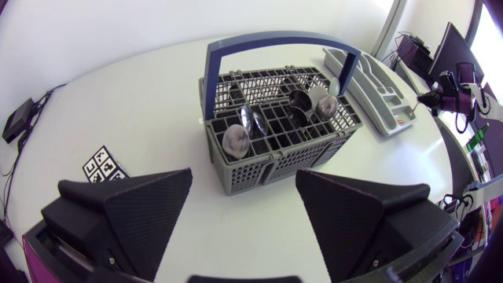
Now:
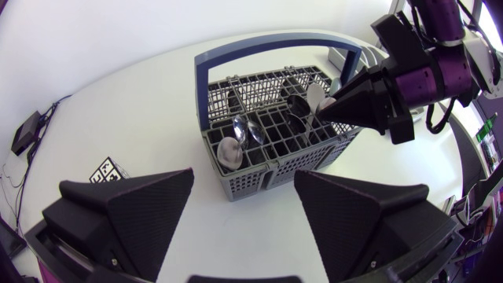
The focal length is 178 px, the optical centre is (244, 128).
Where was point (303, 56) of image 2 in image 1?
[301, 59]
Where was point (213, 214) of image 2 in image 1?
[210, 208]
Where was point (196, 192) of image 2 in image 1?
[195, 187]
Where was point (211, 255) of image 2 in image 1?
[207, 250]
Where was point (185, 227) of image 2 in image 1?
[182, 221]
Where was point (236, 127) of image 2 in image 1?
[243, 117]
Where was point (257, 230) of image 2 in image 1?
[255, 225]
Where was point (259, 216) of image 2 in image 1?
[257, 211]
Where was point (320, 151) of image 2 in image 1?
[318, 146]
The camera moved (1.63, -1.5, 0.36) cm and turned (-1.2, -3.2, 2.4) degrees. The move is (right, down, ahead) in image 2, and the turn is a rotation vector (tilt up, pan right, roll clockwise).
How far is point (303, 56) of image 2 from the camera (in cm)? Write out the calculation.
Match in image 1: (301, 59)
Lens distortion: too large to triangulate
Estimated depth ≈ 53.0 cm
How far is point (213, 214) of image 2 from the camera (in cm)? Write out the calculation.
Match in image 1: (210, 208)
Lens distortion: too large to triangulate
Estimated depth ≈ 25.4 cm
